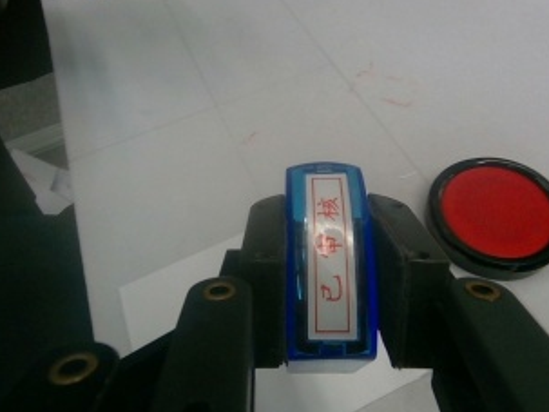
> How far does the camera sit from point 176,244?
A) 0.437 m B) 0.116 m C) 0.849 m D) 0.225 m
D
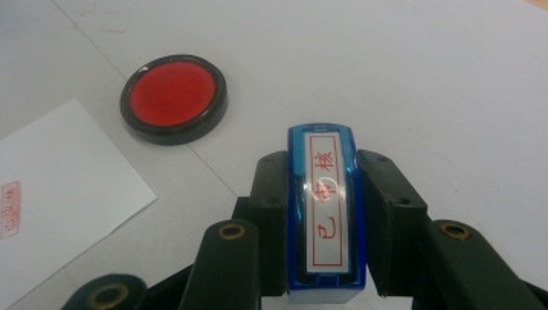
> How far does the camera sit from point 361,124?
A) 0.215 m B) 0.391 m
A
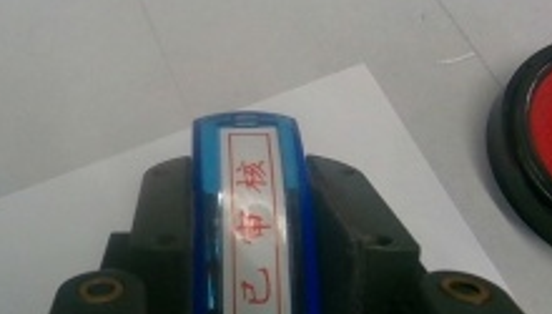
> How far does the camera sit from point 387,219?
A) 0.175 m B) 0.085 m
B
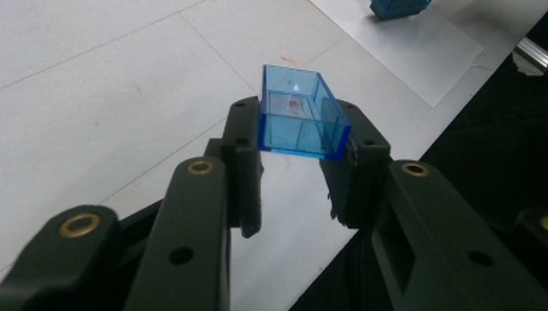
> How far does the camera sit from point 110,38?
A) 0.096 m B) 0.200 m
B
